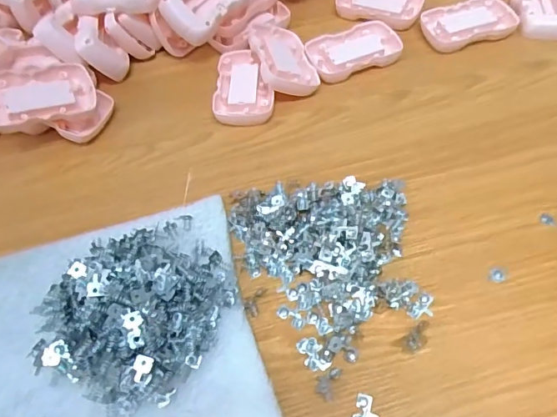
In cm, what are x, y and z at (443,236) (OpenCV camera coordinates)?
(12.1, 2.0, 34.7)

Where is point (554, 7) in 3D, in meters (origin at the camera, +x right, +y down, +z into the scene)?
(0.282, -0.205, 0.472)

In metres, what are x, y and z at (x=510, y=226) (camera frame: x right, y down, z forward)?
(0.172, 0.013, 0.346)

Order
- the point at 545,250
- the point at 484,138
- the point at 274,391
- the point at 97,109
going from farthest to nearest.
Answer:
the point at 97,109 > the point at 484,138 > the point at 545,250 > the point at 274,391

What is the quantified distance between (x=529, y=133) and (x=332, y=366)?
25.6 cm

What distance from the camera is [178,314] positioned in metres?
0.303

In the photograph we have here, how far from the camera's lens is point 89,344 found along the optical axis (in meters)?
0.301

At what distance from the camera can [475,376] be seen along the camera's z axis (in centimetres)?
28.9

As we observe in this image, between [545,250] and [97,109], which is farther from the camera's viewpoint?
[97,109]

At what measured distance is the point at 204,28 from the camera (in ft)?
1.450

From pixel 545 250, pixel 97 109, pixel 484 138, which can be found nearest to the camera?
pixel 545 250

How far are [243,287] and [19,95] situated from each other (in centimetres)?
26.3

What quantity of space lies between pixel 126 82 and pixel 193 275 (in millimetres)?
251

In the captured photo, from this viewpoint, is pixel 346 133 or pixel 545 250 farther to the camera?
pixel 346 133

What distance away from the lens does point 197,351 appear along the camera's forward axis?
0.300m

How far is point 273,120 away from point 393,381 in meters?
0.240

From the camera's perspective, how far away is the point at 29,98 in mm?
413

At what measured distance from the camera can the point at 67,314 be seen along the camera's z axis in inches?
12.56

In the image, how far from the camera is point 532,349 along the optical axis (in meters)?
0.293

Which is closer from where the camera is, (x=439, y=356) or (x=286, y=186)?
(x=439, y=356)

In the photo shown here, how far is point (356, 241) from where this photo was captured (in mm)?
329

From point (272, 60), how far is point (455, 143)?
0.178 m

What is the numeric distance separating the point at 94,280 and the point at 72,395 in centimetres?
7.0
